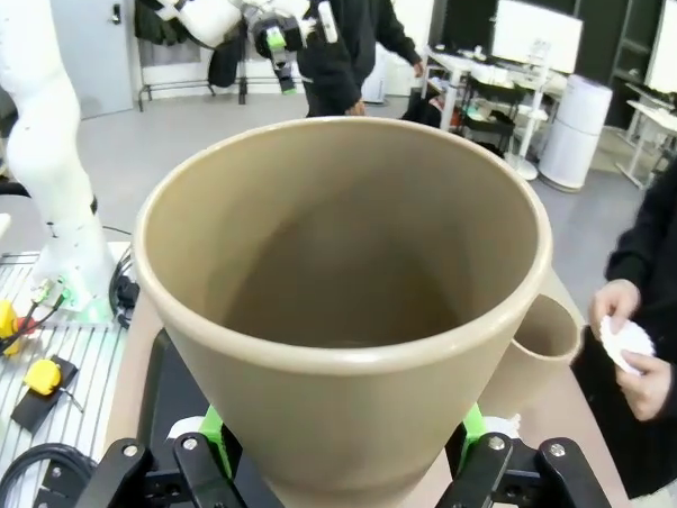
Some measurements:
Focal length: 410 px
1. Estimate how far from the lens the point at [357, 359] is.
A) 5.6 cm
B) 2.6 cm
A) 5.6 cm
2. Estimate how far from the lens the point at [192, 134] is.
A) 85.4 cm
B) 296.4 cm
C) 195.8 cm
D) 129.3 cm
B) 296.4 cm
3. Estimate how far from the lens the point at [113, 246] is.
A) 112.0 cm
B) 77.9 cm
B) 77.9 cm
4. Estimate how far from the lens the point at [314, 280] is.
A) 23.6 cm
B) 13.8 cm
B) 13.8 cm
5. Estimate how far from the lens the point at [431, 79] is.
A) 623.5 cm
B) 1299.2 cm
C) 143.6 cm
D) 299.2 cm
D) 299.2 cm
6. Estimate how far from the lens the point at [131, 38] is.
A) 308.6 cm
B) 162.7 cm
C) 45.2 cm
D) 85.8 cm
A) 308.6 cm
